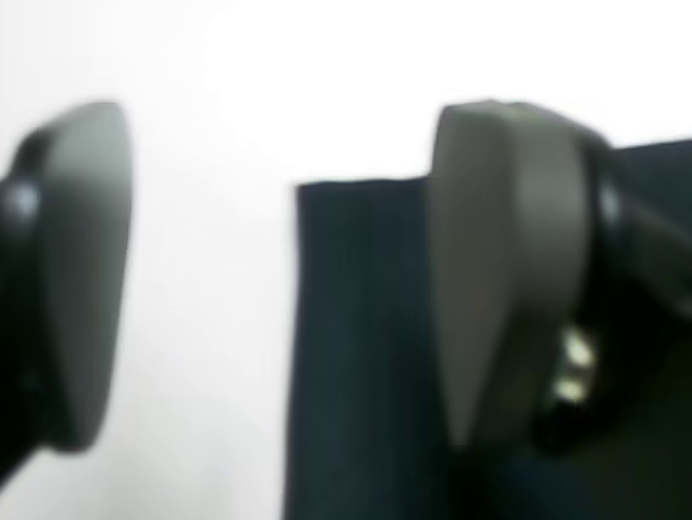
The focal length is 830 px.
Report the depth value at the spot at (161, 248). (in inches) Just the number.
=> 7.6
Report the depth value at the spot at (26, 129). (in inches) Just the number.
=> 8.2
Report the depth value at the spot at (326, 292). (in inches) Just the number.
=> 7.2
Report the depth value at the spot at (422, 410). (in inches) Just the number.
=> 6.9
